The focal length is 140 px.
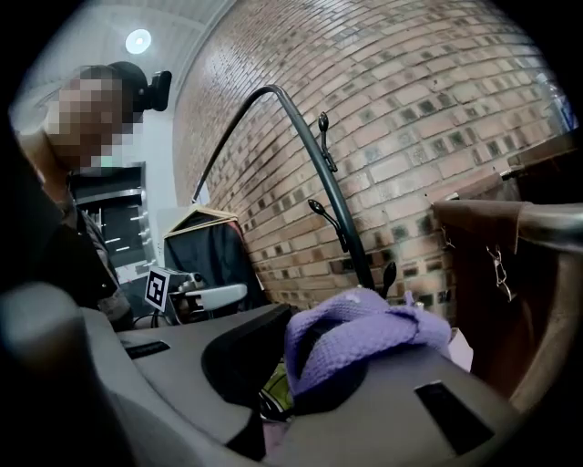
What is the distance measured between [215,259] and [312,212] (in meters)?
0.586

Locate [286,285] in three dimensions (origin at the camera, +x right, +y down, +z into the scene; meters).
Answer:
(-0.028, 0.258, 0.676)

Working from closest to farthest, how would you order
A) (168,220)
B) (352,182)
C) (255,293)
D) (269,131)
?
(352,182) → (269,131) → (255,293) → (168,220)

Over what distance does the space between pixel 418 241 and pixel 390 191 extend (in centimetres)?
16.8

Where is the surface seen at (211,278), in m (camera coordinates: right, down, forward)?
(-0.430, 0.239, 0.662)

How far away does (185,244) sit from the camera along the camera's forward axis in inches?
26.09

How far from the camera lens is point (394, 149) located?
1.005ft

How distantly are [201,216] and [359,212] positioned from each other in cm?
82.9

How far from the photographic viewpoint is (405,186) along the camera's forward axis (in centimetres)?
31.4

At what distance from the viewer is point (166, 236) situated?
2.028ft

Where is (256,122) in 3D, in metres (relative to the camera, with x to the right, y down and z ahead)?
(-0.185, -0.580, 0.593)

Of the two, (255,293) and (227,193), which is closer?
(255,293)

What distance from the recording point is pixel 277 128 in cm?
52.8

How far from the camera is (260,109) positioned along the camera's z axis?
1.833 feet

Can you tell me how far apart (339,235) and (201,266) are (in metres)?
0.737

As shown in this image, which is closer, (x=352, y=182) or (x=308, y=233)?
(x=352, y=182)

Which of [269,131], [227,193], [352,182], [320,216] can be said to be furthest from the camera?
[227,193]

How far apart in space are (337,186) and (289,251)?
1.436 feet

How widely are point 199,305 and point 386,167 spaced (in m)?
0.546

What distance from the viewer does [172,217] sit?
1215 mm

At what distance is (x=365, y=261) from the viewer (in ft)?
0.706

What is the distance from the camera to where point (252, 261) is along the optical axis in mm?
812

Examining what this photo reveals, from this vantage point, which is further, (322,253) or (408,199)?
(322,253)
